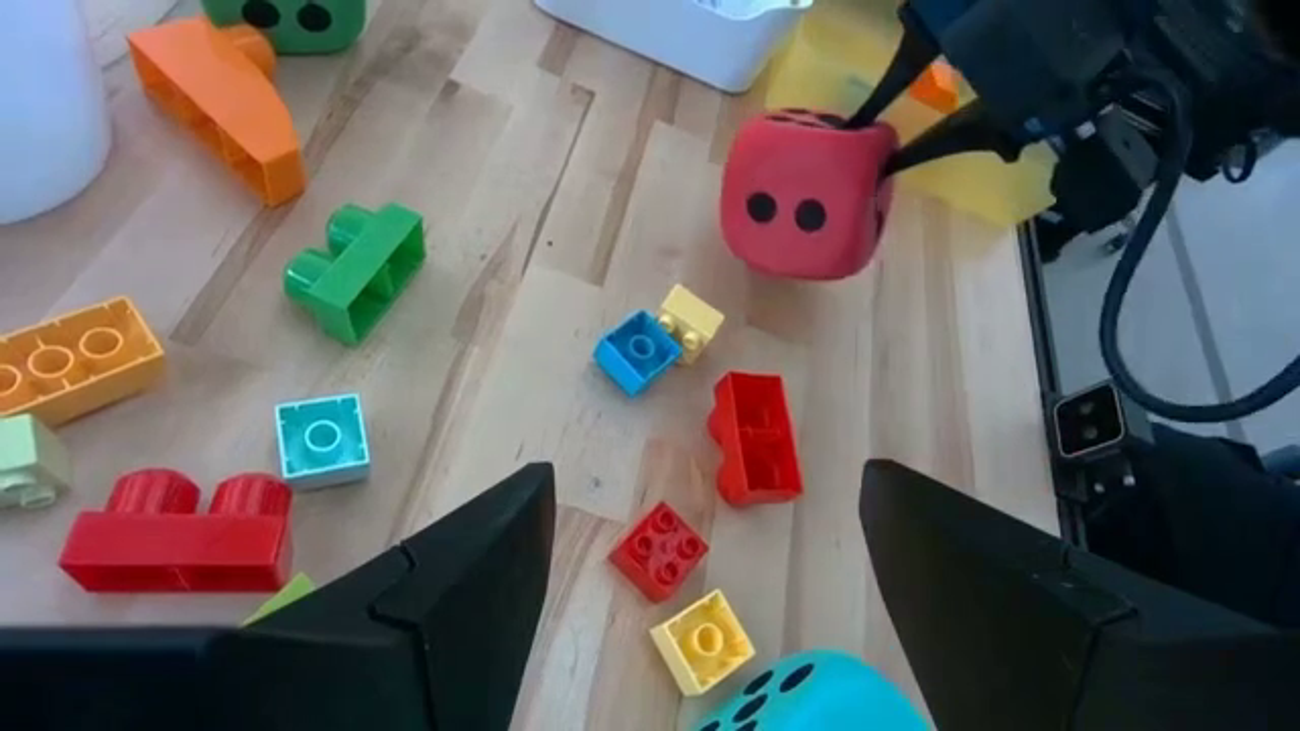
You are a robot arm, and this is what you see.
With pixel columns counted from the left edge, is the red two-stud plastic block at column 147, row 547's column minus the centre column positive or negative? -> Negative
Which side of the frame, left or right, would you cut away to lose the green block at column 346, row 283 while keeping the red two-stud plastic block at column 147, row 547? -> Right
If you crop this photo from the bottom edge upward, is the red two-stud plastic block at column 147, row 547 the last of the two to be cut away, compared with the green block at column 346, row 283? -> No
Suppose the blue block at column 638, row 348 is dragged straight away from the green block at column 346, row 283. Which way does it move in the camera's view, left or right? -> Right
